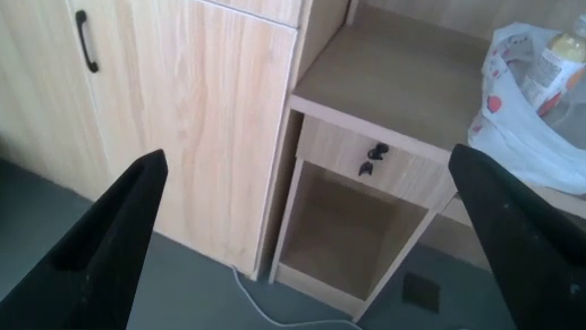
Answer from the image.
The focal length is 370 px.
- camera depth of the cupboard door near (x=193, y=112) (m): 0.694
- the surface at (x=533, y=31) minus the surface at (x=40, y=301) depth (m): 0.583
- closer to camera (the surface at (x=311, y=314) vs the surface at (x=418, y=89)): surface at (x=418, y=89)
- the surface at (x=419, y=296)/the surface at (x=103, y=107) farther from lens: surface at (x=419, y=296)
- range to the surface at (x=426, y=84) (m): 0.687
- the surface at (x=419, y=296) to the cupboard door near (x=193, y=112) dist (m): 0.824
